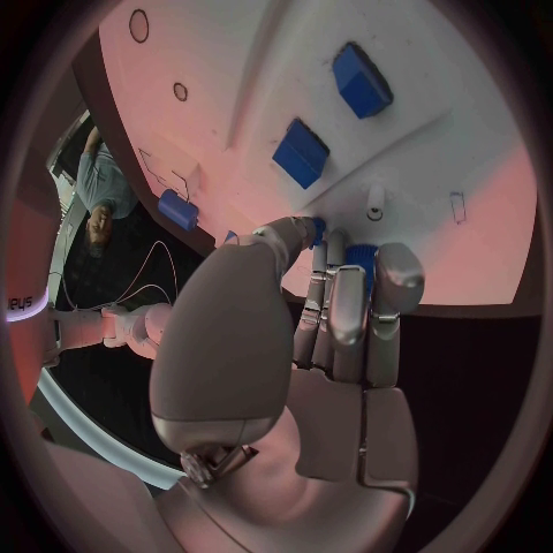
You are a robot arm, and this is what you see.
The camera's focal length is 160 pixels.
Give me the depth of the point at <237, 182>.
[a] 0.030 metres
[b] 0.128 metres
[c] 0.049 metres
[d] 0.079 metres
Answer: b
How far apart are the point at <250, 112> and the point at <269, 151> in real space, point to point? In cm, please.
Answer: 2.2 centimetres
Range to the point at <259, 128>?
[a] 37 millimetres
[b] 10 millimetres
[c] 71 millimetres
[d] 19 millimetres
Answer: c
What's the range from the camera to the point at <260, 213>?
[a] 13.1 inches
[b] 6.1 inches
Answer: b
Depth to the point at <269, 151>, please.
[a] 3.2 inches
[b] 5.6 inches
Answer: a
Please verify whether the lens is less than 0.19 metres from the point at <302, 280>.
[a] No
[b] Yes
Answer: a
